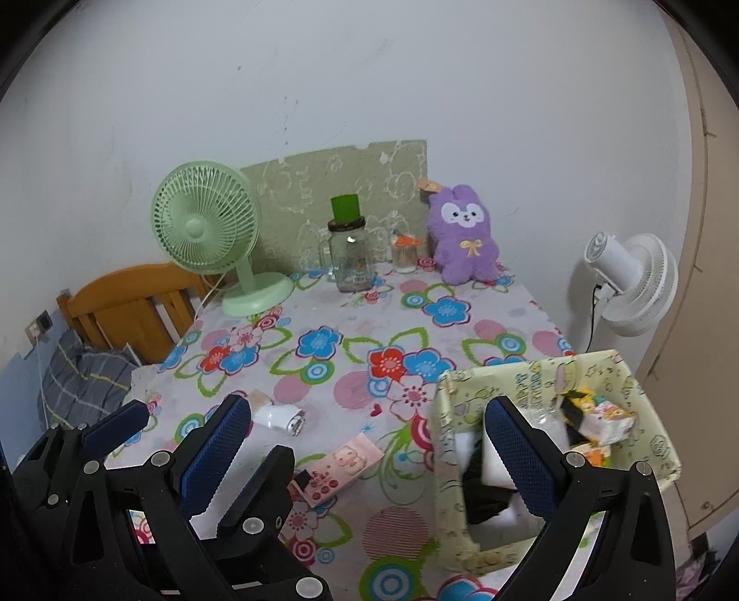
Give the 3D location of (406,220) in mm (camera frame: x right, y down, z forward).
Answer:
(89, -220, 623)

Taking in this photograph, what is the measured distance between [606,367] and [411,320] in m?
0.31

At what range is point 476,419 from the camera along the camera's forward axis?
24.6 cm

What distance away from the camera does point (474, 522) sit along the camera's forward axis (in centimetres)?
17.1

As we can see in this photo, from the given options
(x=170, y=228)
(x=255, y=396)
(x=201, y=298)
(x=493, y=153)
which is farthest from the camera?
(x=201, y=298)

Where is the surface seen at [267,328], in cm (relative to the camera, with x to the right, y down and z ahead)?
(-18.2, 2.1, 49.8)

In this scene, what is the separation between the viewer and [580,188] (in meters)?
0.54

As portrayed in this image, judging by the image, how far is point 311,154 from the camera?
21.19 inches

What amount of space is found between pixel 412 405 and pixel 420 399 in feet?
0.04

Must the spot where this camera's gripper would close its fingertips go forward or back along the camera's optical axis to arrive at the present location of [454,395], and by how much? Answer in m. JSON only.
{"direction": "forward", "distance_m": 0.101}

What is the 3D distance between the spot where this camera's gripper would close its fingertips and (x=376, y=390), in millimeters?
224

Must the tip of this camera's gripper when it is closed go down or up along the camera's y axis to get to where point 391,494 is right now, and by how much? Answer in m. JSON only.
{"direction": "down", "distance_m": 0.131}

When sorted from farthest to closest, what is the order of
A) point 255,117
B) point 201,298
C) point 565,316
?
1. point 565,316
2. point 201,298
3. point 255,117

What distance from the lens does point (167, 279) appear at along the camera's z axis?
2.146 feet

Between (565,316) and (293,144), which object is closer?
(293,144)

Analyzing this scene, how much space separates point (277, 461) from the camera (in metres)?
0.10

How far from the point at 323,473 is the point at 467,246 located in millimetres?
455

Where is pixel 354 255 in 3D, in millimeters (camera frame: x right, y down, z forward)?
(-24, -114, 519)

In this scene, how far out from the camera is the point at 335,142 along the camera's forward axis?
1.718 ft

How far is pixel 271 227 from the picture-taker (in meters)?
0.63

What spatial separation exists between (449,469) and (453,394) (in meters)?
0.08

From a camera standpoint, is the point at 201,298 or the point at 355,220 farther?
the point at 201,298

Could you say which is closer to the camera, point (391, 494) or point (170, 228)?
point (391, 494)

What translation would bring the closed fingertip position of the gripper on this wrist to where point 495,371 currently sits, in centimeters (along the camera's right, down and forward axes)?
(10.6, 0.9, 8.9)

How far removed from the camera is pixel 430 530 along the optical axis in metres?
0.19

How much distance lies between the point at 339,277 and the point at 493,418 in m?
0.47

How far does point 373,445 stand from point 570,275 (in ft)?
2.49
